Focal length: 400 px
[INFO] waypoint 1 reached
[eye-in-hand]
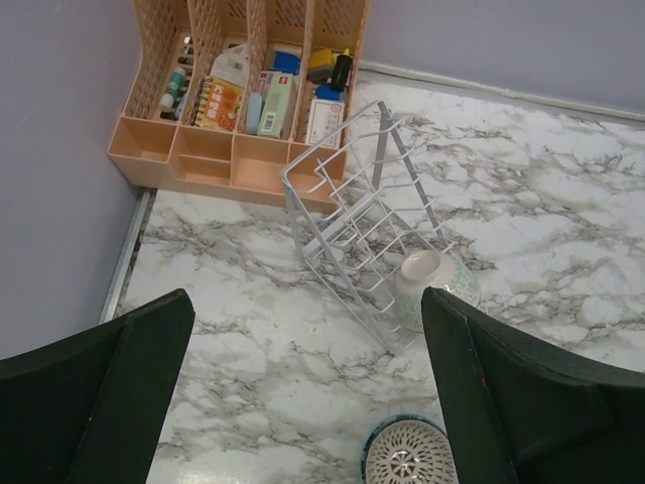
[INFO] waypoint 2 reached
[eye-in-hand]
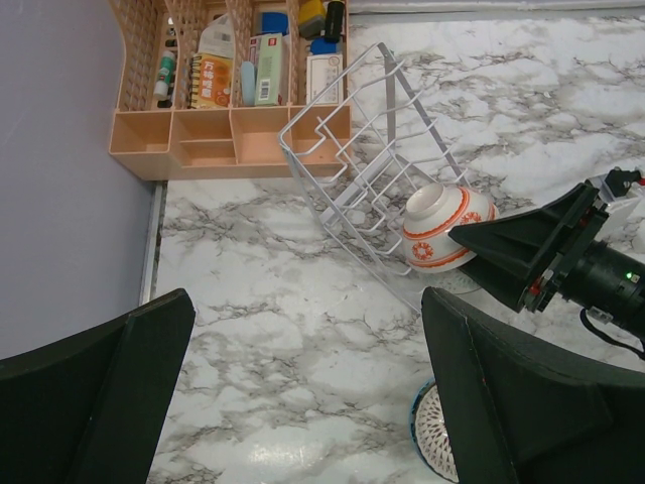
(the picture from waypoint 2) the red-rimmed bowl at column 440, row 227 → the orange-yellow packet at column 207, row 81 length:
420 millimetres.
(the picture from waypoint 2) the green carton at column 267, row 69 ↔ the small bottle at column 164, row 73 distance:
188 millimetres.
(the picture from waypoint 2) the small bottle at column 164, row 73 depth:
625 millimetres.
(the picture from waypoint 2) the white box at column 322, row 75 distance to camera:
586 millimetres.
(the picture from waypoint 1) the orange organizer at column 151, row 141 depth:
590 millimetres.
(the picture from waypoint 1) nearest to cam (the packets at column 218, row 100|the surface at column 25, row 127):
The surface at column 25, row 127.
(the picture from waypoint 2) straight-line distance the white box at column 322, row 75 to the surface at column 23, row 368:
583 millimetres.
